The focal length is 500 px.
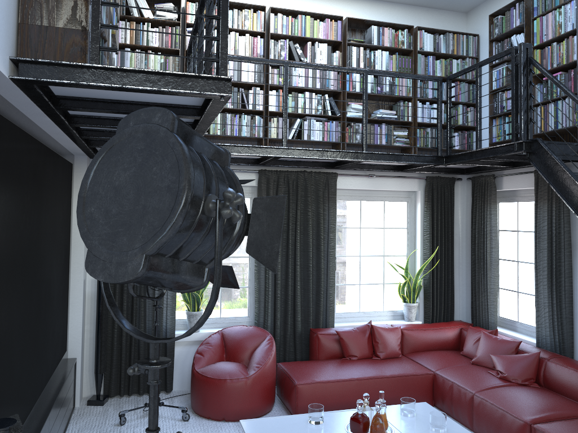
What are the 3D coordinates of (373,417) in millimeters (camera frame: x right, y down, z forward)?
(627, 1632, 3689)

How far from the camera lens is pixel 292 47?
5530mm

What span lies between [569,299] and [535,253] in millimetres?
542

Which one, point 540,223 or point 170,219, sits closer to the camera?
point 170,219

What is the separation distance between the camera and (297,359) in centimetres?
555

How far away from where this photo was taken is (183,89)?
233 cm

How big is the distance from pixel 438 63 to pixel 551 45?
147 centimetres

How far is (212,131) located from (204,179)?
14.1ft

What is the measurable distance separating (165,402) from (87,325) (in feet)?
3.64

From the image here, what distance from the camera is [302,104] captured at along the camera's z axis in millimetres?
5530

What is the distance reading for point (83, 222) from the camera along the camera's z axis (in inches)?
42.2

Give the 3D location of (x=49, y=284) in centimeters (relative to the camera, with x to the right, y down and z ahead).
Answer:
(-181, 67, 379)

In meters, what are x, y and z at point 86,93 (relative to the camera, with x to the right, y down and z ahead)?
(-1.08, -0.55, 2.67)

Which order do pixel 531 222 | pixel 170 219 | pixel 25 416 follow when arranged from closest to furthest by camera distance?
pixel 170 219 < pixel 25 416 < pixel 531 222

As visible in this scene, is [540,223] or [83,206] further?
[540,223]

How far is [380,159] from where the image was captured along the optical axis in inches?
199

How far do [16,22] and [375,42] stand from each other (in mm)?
4350

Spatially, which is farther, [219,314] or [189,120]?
[219,314]

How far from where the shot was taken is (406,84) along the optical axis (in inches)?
232

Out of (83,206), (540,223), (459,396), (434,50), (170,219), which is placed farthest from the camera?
(434,50)

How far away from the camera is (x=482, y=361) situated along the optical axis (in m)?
5.00

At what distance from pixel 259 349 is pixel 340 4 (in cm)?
406

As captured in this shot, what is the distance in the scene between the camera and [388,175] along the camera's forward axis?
6.00m
